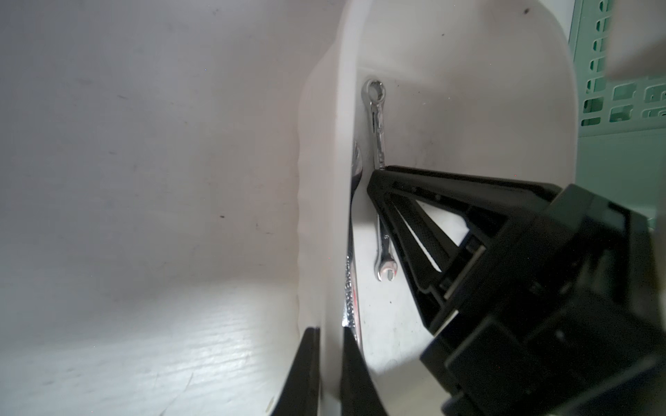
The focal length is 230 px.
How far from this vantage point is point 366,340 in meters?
0.155

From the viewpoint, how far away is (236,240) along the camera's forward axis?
0.374 ft

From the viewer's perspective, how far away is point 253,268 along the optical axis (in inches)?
4.71

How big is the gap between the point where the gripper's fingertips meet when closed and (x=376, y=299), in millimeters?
69

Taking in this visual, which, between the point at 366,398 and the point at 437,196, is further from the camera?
the point at 437,196

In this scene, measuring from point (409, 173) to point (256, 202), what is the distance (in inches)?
3.30

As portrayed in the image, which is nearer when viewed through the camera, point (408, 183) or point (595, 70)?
point (408, 183)

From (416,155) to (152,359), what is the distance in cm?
17.3

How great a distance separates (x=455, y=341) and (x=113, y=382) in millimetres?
140

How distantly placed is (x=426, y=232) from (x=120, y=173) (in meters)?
0.138

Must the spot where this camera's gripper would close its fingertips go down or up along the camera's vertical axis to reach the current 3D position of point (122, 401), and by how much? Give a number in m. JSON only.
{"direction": "down", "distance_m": 0.028}

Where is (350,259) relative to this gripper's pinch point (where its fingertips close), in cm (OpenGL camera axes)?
(1.3, 1.8, -4.7)

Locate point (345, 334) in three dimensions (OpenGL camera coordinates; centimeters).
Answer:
(0.6, -4.5, -8.7)

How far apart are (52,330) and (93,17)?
10.8 cm

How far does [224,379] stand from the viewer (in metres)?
0.117

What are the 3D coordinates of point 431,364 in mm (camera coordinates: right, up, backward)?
(43, -63, -98)

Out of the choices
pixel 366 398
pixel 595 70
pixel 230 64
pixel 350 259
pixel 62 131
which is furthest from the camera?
pixel 595 70

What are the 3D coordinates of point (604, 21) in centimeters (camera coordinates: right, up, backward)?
(29.9, 18.6, -25.2)

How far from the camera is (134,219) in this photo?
9.4 centimetres

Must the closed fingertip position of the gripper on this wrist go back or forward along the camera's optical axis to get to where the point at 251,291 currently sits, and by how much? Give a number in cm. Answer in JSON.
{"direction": "forward", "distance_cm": 2.5}

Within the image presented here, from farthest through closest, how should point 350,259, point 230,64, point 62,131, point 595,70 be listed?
1. point 595,70
2. point 350,259
3. point 230,64
4. point 62,131

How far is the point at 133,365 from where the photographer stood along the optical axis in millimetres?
99

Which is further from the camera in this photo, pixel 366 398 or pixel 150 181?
pixel 150 181

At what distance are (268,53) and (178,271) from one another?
104 mm

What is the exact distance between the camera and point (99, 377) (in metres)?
0.094

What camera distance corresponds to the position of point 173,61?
96 millimetres

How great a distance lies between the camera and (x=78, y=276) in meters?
0.088
